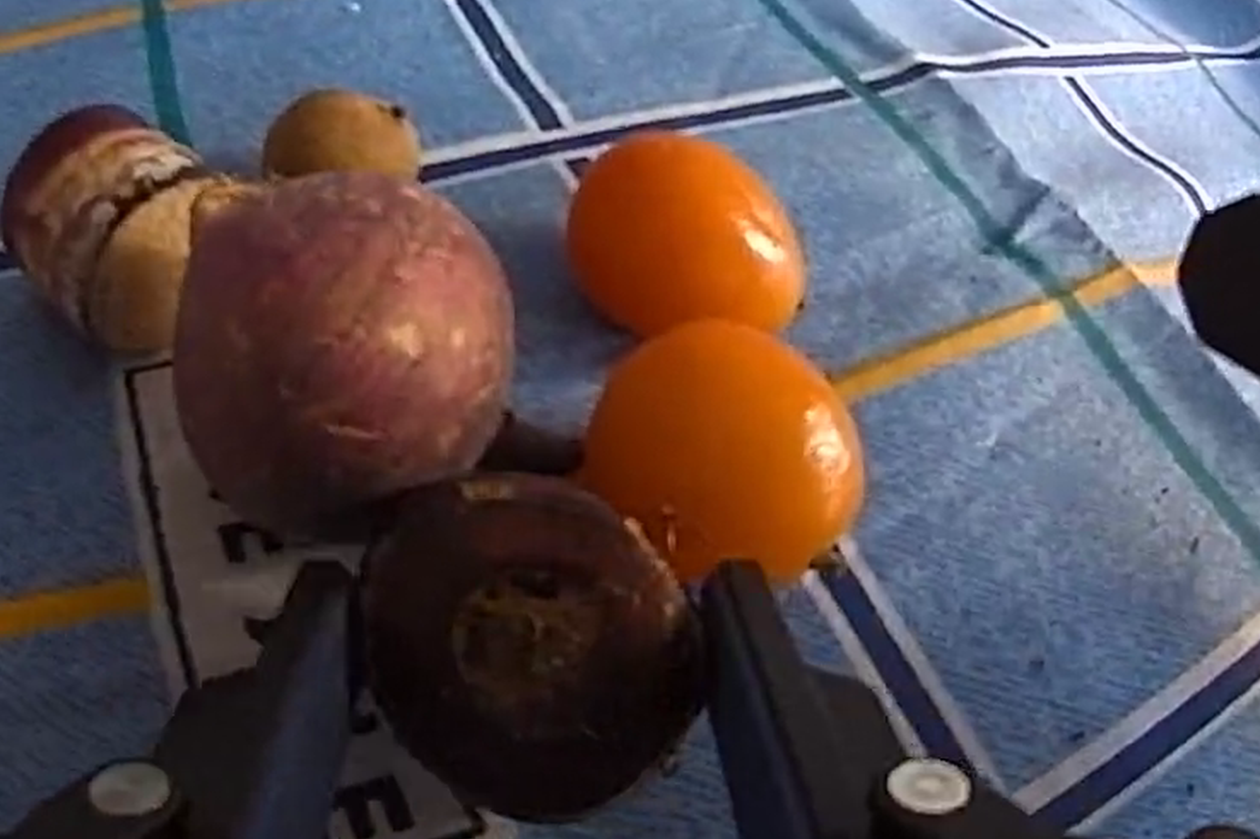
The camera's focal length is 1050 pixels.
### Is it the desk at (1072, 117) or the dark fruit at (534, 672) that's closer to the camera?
The dark fruit.

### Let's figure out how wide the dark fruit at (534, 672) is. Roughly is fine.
36 millimeters.

